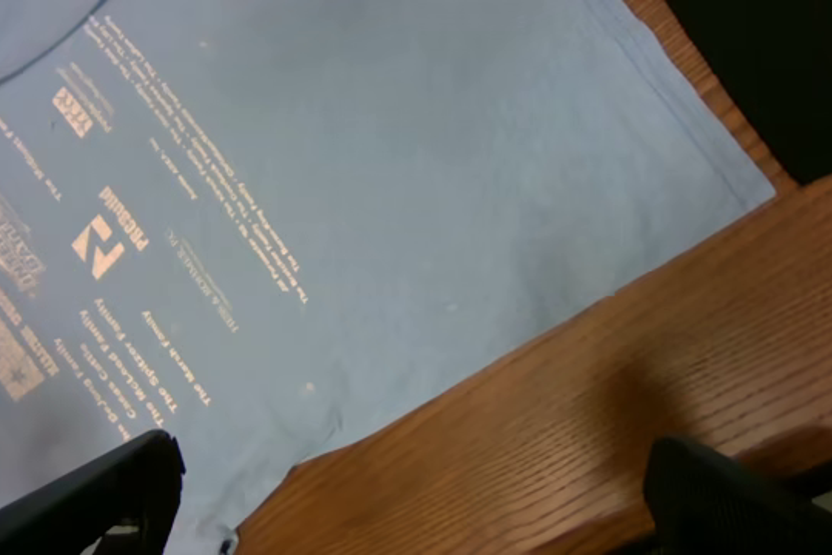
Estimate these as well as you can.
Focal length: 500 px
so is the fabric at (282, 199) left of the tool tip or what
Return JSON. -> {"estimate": true}
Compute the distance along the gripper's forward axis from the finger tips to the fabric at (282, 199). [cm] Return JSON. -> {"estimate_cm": 25.4}
